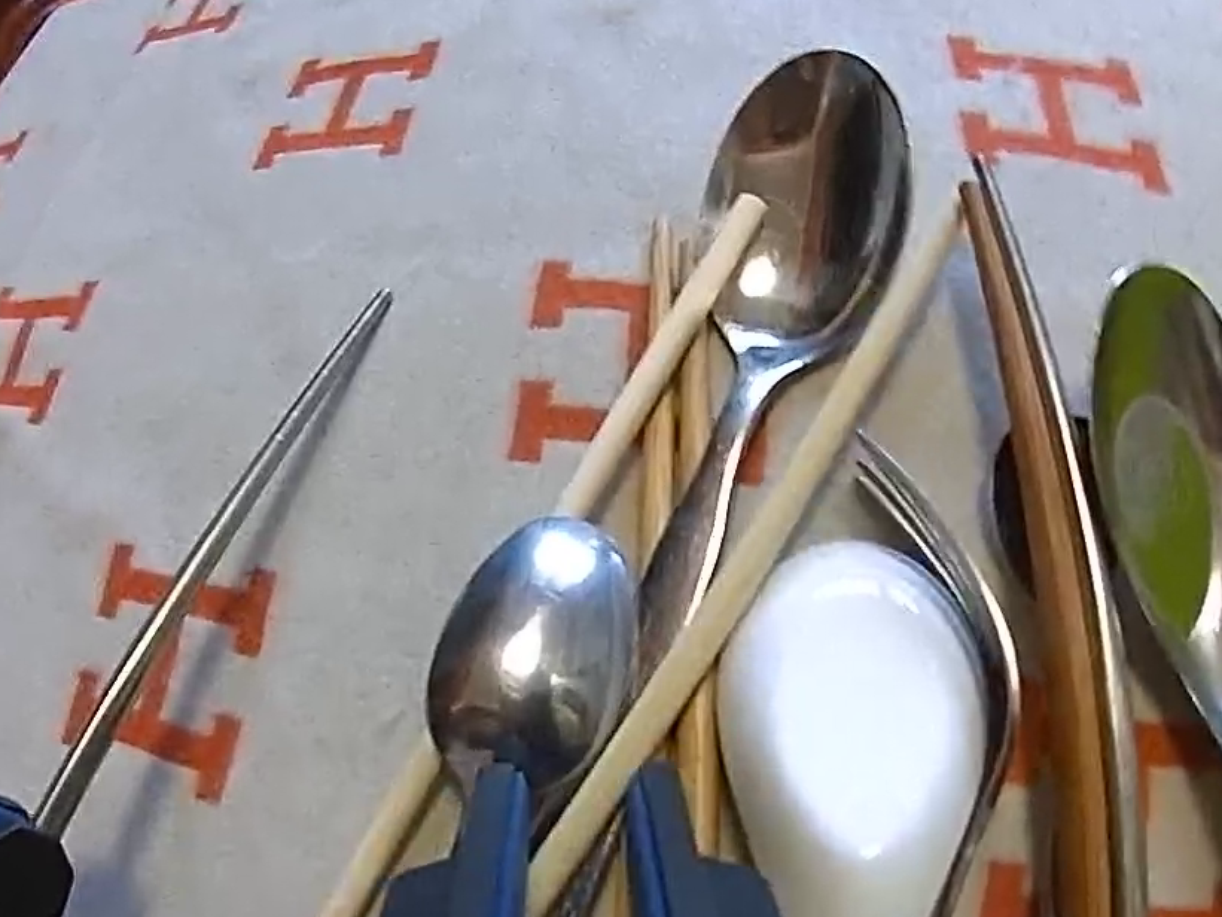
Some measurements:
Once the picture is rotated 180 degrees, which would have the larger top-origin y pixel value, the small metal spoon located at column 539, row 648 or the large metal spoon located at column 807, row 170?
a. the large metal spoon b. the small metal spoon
a. the large metal spoon
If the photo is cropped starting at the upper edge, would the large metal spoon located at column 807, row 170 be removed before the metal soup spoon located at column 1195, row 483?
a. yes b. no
a. yes
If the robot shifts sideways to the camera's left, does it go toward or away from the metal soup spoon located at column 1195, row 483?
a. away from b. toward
a. away from
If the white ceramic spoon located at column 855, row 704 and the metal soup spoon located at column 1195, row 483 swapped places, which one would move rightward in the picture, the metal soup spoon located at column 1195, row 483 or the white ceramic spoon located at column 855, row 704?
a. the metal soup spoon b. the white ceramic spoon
b. the white ceramic spoon
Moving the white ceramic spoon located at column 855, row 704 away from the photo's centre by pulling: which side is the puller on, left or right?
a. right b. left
a. right
